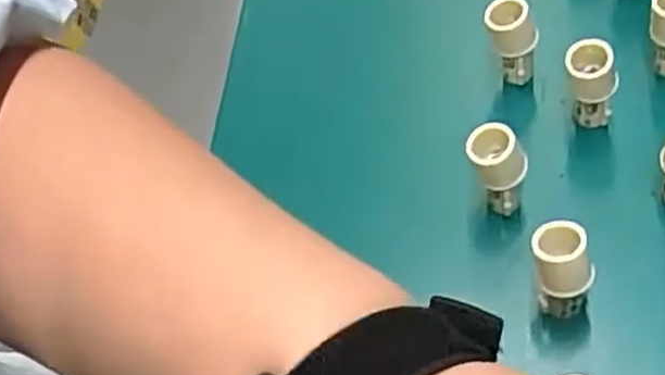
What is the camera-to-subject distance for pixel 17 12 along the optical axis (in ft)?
0.84

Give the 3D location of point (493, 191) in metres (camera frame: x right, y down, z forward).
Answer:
(0.065, 0.002, 0.322)

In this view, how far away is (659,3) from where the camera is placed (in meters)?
0.33

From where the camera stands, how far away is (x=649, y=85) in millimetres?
355

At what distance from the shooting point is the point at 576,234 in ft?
0.91

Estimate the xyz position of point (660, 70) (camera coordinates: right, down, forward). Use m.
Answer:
(0.146, -0.052, 0.351)

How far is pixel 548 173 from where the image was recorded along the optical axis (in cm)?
36.4

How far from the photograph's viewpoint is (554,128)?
0.36m

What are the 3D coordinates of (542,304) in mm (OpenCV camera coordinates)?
(77, 43, 294)

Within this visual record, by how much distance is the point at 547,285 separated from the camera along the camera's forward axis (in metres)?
0.28

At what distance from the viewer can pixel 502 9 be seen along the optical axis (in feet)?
1.12

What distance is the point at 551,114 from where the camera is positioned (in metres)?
0.36
